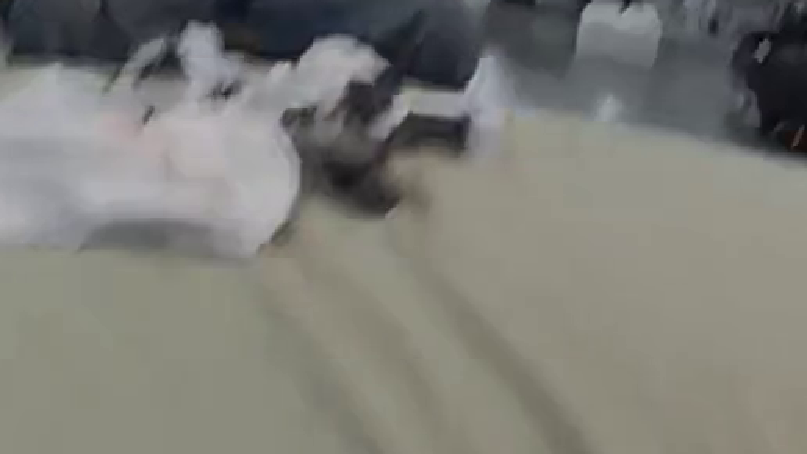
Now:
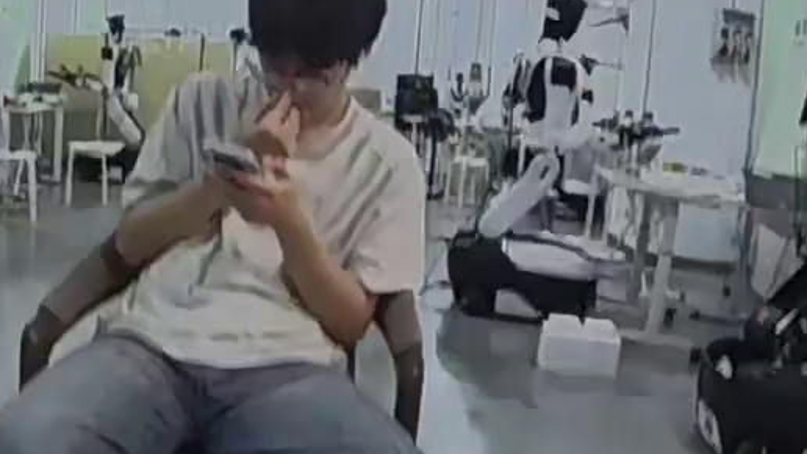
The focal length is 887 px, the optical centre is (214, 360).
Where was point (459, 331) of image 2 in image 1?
[496, 21]
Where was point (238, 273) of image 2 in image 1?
out of view
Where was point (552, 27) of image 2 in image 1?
out of view
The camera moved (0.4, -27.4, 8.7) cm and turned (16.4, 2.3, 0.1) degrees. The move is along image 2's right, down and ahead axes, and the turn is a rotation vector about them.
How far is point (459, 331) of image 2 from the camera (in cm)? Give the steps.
Same point in image 1: (496, 21)
Lens distortion: too large to triangulate
Estimated depth ~ 381.9 cm
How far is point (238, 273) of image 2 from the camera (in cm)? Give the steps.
Same point in image 1: out of view, so can't triangulate
Estimated depth ~ 138.7 cm
